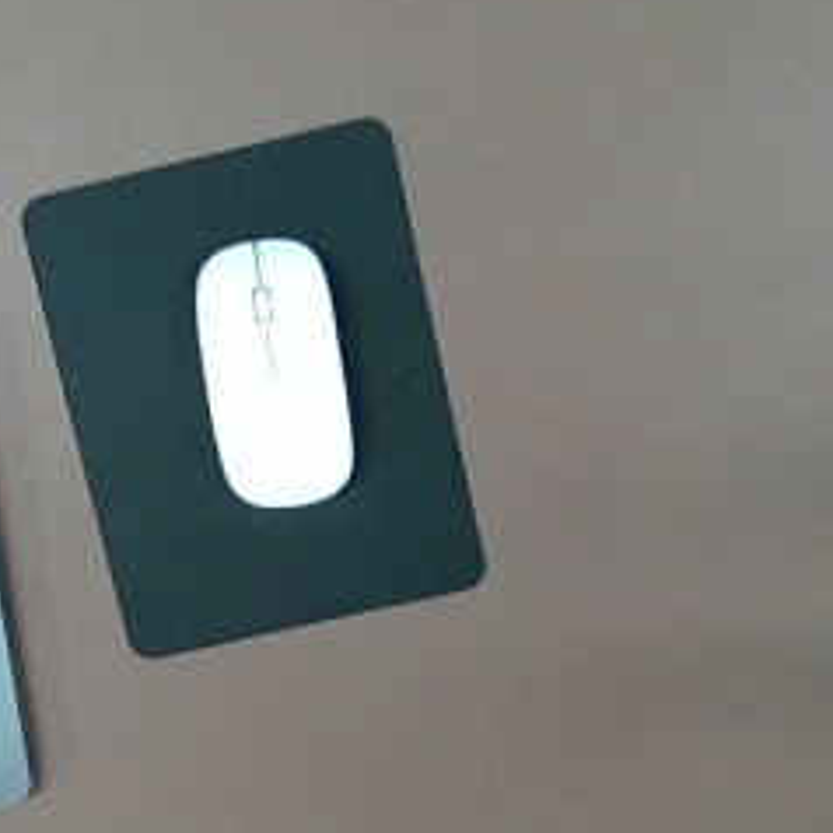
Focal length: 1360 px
<question>I'm about to grab the mouse @ (267, 323). How wide is it?</question>
<answer>Something like 2.2 in.</answer>
<question>Please, the length of the mouse @ (267, 323)?</question>
<answer>It's 4.5 in long.</answer>
